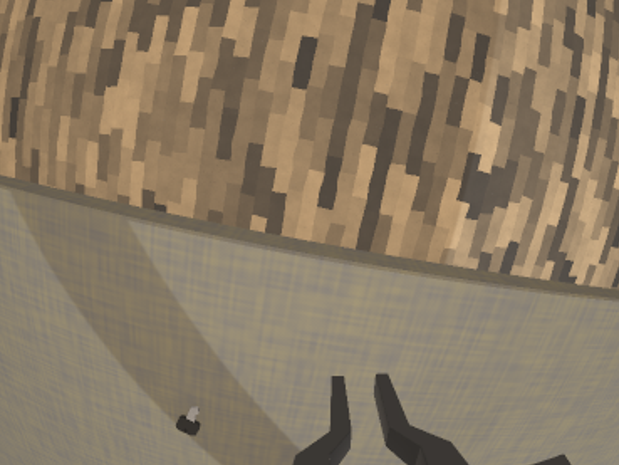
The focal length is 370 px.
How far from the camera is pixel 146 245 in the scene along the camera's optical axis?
9.36 inches

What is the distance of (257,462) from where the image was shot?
299 mm

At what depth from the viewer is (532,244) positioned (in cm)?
98.0

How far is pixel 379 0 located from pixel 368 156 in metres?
0.42

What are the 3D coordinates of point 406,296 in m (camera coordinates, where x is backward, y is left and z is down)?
(-0.242, -0.066, 0.044)

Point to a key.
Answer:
[188, 422]

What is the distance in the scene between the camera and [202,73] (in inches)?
34.25

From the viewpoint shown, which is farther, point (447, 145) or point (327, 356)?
point (447, 145)

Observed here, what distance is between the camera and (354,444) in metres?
0.29

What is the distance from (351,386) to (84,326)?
0.730 feet

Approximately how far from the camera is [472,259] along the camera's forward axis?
998 millimetres

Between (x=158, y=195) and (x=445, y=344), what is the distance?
0.91 m

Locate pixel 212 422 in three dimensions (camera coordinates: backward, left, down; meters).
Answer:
(-0.284, 0.085, 0.166)

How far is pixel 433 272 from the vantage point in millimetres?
243

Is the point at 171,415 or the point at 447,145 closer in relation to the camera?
the point at 171,415

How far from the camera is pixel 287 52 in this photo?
85.1cm

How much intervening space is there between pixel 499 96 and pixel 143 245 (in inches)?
37.88
